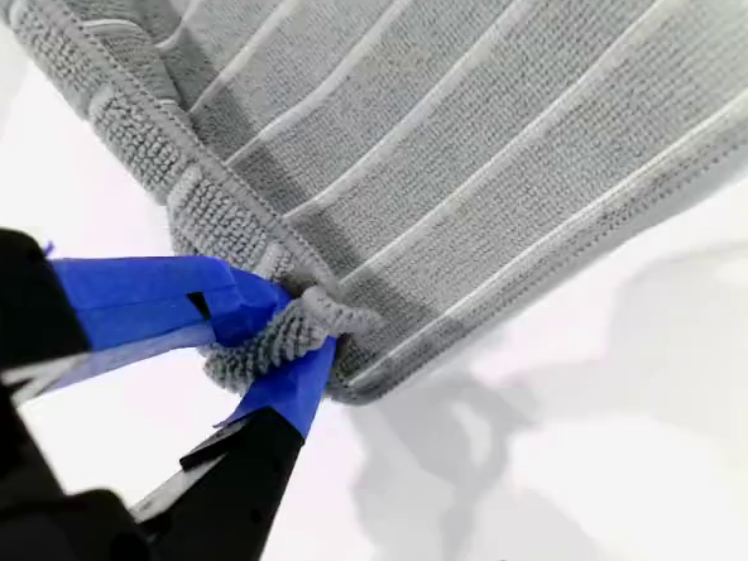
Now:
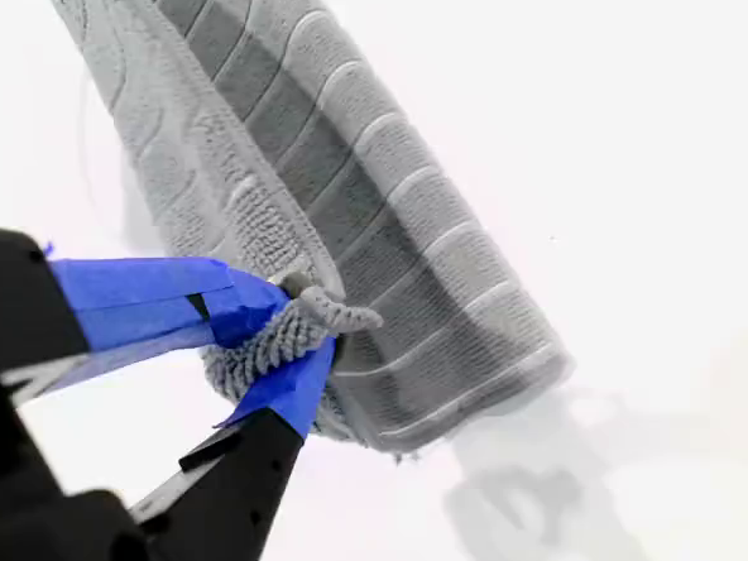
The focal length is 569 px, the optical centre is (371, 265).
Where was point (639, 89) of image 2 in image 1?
out of view
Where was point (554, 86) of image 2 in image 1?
out of view
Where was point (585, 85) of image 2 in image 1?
out of view
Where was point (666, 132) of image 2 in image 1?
out of view
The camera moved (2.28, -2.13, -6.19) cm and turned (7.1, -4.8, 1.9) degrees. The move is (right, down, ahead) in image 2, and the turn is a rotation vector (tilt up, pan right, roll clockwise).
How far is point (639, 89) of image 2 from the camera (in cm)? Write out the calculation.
In image 1: out of view, so can't triangulate
Depth by eye ≈ 17.7 cm
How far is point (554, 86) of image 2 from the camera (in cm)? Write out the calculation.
In image 1: out of view, so can't triangulate
Depth by eye ≈ 18.7 cm
